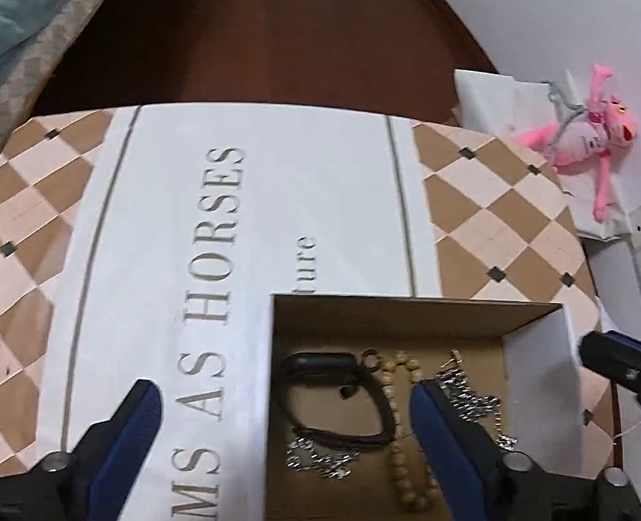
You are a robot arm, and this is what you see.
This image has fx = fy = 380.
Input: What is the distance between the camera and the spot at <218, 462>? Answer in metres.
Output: 0.194m
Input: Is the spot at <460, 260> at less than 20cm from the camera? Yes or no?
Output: No
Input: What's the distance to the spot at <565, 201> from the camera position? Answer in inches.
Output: 13.1in
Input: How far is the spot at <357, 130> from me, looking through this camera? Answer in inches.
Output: 12.6in
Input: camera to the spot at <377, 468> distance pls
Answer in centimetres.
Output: 20.6cm
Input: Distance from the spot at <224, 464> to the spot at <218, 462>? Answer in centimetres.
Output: 0.4cm
